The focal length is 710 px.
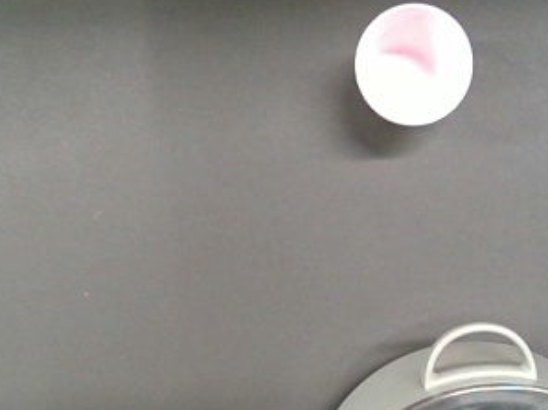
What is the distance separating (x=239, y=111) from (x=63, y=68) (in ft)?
0.46

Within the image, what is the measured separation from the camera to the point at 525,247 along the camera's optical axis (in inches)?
21.85

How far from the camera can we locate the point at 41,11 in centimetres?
57.5

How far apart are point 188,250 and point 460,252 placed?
0.21 meters

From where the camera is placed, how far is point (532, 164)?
55.4cm

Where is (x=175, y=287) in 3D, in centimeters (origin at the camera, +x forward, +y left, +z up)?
(57.0, 7.9, -6.7)

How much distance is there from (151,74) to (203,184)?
0.09 metres

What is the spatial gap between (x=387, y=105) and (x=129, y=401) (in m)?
0.31

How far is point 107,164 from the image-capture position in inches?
22.54

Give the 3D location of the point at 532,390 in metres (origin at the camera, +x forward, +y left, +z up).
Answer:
(0.425, -0.160, -0.114)

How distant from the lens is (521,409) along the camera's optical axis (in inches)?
19.08

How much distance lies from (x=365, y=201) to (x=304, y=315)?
102 mm

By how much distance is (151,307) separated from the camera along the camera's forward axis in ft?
1.88

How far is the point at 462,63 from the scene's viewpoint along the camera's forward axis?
48.5cm

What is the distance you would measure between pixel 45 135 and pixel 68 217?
0.220 feet

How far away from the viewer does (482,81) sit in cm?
55.7

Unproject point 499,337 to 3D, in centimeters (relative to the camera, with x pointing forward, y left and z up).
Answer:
(54.3, -17.5, -10.3)

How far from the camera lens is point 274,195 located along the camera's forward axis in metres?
0.56
